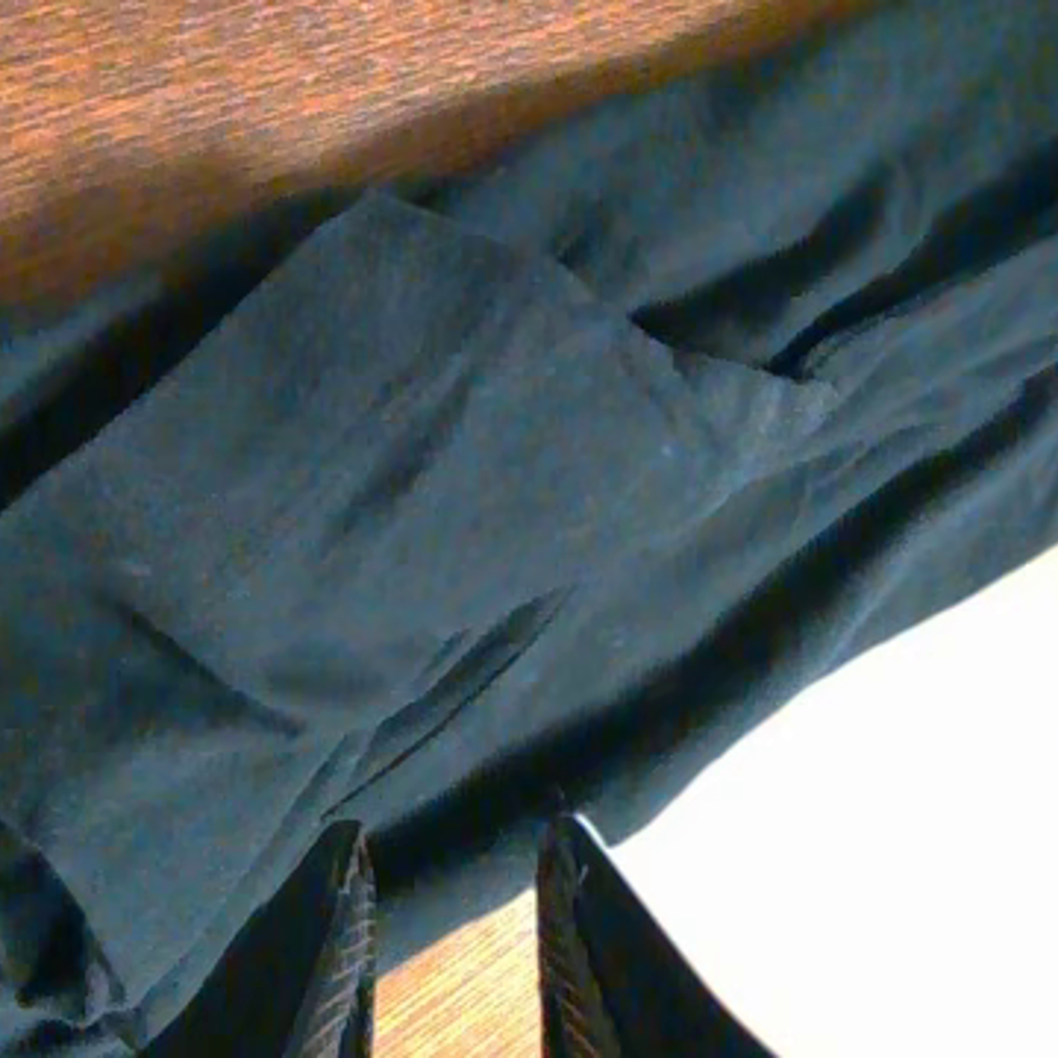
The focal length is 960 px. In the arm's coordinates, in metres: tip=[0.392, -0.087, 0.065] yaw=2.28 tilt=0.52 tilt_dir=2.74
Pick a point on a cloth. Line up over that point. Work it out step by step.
Cloth: at (380, 530)
Going straight down, the gripper lands at: (257, 641)
Error right in the picture ~ 0.023 m
Error up in the picture ~ 0.017 m
Picture right, in the arm's axes = (cos(yaw), sin(yaw)) = (cos(2.28), sin(2.28)) = (-0.651, 0.759)
Picture up, in the arm's axes = (-sin(yaw), cos(yaw)) = (-0.759, -0.651)
Move = error right * picture right + error up * picture up = 0.023 * (-0.651, 0.759) + 0.017 * (-0.759, -0.651) = (-0.028, 0.006) m
Goal = tip + move = (0.392, -0.087) + (-0.028, 0.006) = (0.364, -0.081) m
Length of the move = sqrt((-0.028)**2 + 0.006**2) = 0.029 m
Lined up before the move (within 0.02 m)? 0.029 >= 0.02, so no
